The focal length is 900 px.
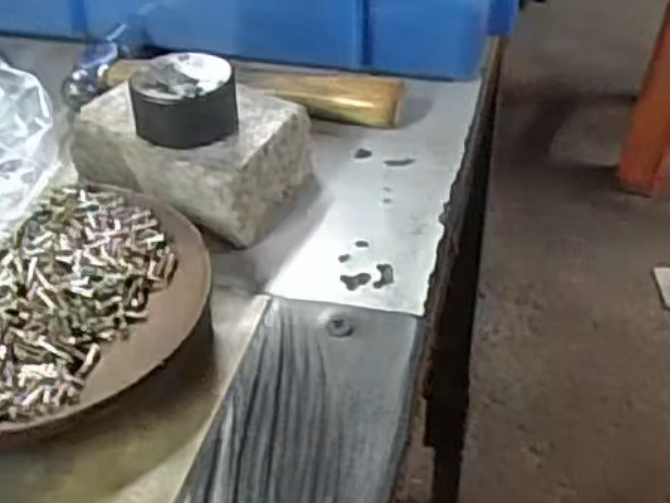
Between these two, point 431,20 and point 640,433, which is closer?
point 431,20

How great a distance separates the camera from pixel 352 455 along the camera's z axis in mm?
233

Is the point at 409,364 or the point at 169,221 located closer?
the point at 409,364

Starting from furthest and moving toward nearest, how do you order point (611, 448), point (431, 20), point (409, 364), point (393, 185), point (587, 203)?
point (587, 203) > point (611, 448) > point (431, 20) > point (393, 185) > point (409, 364)

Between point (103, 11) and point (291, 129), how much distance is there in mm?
160

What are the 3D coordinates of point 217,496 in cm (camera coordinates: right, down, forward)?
(-2.9, 5.9, 22.1)

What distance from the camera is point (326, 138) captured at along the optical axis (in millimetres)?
382

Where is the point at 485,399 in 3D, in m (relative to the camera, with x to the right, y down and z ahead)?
(0.186, 0.183, 1.160)

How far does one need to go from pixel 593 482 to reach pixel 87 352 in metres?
0.921

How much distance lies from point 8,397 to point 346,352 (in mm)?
94

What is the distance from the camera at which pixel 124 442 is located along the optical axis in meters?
0.246

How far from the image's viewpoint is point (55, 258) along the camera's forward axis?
10.91 inches

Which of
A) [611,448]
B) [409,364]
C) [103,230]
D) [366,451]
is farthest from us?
[611,448]

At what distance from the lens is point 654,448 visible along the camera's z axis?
1108mm

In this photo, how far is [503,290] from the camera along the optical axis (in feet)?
4.438

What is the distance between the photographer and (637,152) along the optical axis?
5.062ft

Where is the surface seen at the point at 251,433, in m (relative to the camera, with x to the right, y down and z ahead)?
(-0.022, 0.047, 0.238)

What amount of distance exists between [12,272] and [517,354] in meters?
1.037

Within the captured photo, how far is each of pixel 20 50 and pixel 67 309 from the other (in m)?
0.251

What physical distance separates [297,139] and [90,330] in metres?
0.120

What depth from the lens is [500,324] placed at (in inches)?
50.71

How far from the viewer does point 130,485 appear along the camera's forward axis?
0.765 feet

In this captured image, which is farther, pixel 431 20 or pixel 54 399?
pixel 431 20
